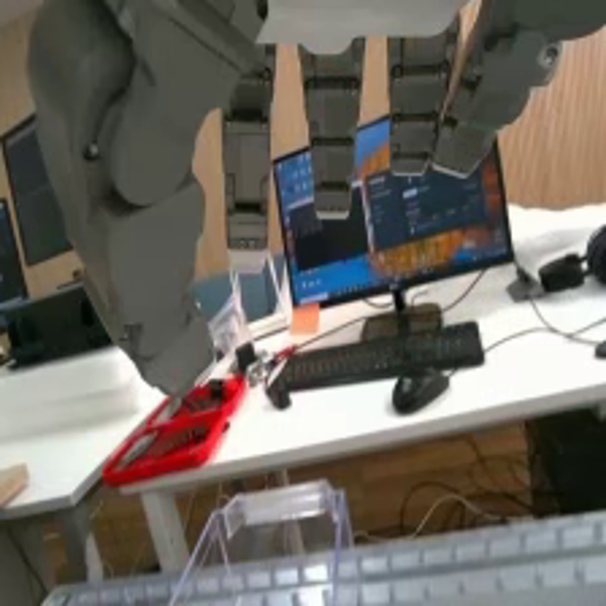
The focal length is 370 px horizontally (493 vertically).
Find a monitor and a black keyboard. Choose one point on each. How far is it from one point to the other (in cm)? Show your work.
Monitor: at (401, 231), depth ≈ 91.4 cm
Black keyboard: at (458, 344), depth ≈ 73.5 cm
Difference in the image plane ≈ 20.7 cm
Depth difference = 91.4 − 73.5 = 17.9 cm
Total distance = √(difference in the image plane² + depth difference²) = √(20.7² + 17.9²) = 27.4 cm
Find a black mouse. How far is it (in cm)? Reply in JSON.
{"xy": [412, 393], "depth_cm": 60.0}
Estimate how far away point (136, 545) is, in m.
1.870
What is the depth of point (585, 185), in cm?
218.3
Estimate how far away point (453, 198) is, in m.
0.871
